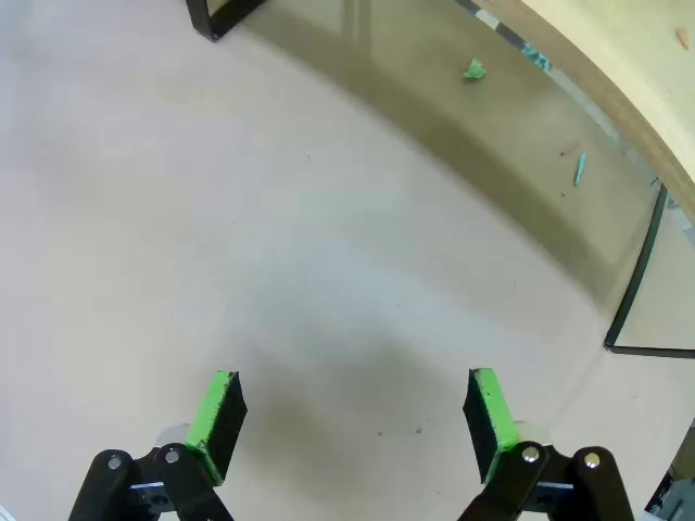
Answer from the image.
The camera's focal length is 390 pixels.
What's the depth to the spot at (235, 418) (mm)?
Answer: Looks like 122 millimetres.
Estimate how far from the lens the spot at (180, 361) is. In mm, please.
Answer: About 230 millimetres from the camera.
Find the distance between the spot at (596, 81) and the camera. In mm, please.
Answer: The depth is 108 millimetres.
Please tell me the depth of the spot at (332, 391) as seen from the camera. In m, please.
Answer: Its depth is about 0.240 metres.
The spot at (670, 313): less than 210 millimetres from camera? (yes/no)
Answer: no
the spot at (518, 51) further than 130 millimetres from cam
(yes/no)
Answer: yes
